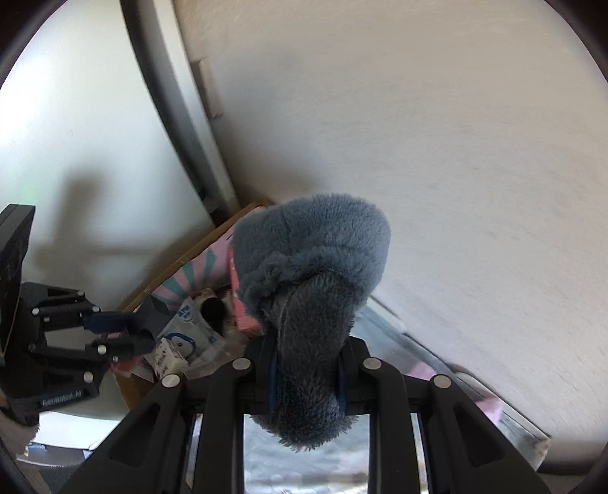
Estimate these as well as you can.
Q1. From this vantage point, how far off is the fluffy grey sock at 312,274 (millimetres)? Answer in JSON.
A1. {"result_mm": 103}

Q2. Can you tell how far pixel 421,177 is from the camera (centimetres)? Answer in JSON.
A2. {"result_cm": 12.1}

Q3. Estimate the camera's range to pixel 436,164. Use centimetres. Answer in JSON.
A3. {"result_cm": 10.8}

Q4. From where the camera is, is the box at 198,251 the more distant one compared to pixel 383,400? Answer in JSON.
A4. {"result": true}

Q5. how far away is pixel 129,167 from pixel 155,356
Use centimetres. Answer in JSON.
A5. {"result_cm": 24.4}

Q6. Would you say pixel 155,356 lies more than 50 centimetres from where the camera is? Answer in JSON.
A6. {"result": false}

